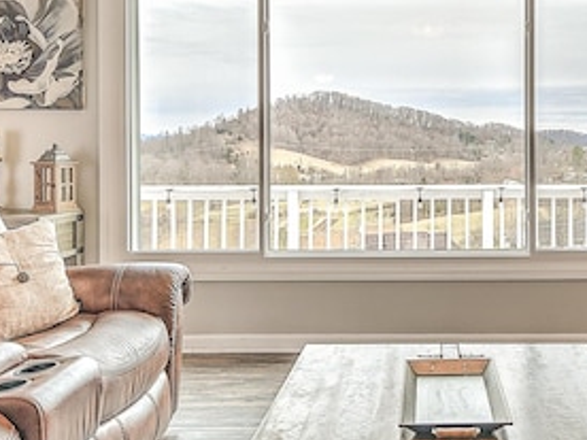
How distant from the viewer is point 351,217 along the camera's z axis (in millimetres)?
5093

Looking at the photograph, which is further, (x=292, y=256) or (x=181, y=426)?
(x=292, y=256)

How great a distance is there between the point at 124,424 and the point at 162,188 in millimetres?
2191

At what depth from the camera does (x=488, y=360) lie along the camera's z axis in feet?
9.49

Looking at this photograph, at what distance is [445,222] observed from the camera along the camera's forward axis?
197 inches

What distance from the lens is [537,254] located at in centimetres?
479

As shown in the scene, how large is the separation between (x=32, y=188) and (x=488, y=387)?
332 centimetres

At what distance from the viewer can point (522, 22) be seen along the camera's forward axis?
4.72 m

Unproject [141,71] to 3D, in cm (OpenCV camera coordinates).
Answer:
(-87, -88, 511)

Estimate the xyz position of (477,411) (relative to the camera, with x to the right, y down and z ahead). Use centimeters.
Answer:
(53, 55, 244)

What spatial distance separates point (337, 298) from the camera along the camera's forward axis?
498 centimetres

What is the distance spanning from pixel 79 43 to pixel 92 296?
1919mm

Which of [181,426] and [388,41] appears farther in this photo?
[388,41]

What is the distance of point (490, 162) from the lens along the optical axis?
487cm

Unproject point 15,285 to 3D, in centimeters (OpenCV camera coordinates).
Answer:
(-102, 24, 342)

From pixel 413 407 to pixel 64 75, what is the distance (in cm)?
332

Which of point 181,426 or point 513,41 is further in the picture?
point 513,41

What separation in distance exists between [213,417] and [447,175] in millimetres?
1920

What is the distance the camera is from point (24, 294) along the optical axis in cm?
342

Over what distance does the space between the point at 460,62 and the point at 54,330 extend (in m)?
2.69

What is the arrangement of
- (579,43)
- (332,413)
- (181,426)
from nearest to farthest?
1. (332,413)
2. (181,426)
3. (579,43)

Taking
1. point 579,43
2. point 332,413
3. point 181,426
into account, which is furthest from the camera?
point 579,43

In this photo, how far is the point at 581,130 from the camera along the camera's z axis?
4768 mm
